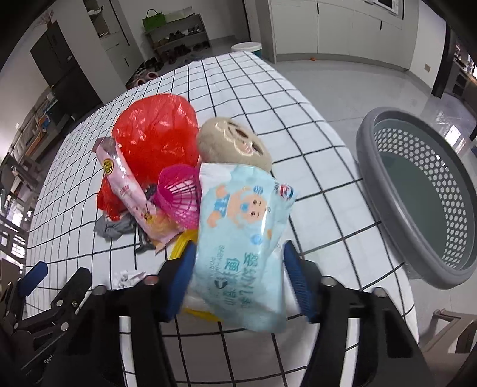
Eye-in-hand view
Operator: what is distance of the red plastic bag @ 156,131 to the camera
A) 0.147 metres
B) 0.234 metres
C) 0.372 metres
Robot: A)
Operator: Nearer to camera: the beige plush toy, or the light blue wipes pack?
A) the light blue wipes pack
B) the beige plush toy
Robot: A)
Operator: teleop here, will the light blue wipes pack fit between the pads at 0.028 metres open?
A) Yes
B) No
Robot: B)
